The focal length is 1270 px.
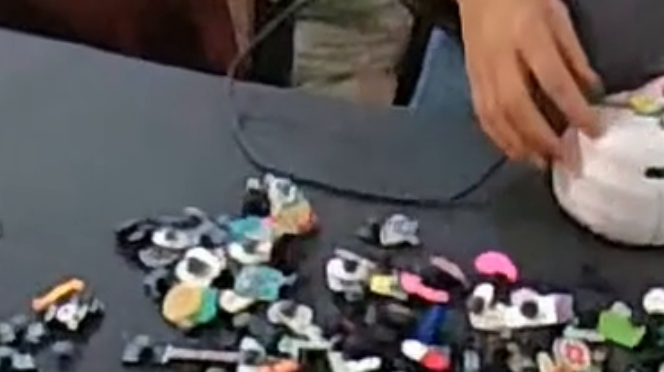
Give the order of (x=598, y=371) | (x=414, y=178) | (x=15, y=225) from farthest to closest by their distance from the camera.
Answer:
(x=414, y=178) → (x=15, y=225) → (x=598, y=371)

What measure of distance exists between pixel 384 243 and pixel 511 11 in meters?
0.180

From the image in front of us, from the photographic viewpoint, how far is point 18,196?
85.6cm

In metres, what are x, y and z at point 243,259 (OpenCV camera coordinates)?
(-0.055, 0.046, 0.789)

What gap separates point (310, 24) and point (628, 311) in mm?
1517

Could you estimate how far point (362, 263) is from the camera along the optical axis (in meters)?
0.791

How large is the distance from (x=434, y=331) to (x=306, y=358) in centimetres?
9.4

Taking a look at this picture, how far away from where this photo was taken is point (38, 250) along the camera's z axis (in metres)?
0.800

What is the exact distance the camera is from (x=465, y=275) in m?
0.792

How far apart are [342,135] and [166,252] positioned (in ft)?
0.799

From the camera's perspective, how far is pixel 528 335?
73.1cm

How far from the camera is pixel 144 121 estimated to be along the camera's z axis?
3.175 ft

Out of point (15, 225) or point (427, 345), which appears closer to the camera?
point (427, 345)

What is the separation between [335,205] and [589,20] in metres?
0.235

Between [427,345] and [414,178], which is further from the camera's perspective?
[414,178]

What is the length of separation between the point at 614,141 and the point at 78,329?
36.9 cm

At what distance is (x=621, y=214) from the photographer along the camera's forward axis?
841 mm

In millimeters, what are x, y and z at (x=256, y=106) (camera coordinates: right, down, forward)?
(-60, -63, 1004)

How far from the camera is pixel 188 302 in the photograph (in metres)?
0.754

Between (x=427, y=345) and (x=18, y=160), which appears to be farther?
(x=18, y=160)

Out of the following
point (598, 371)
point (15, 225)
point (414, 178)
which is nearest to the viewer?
point (598, 371)

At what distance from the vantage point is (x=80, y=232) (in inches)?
32.35

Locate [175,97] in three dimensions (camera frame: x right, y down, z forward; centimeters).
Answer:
(-12.4, -7.0, 100.3)
